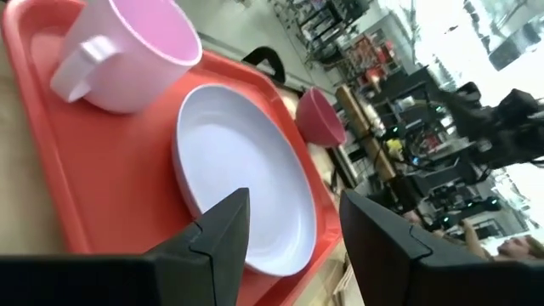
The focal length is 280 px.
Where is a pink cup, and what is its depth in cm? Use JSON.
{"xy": [318, 122], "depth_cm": 58.5}
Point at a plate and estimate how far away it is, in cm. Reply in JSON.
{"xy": [235, 154], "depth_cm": 38.5}
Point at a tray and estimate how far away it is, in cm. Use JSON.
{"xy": [104, 150], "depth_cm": 23.3}
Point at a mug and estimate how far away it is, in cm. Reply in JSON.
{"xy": [131, 49], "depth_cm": 19.7}
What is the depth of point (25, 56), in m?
0.20
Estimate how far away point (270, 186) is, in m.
0.42
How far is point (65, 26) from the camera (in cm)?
25.6
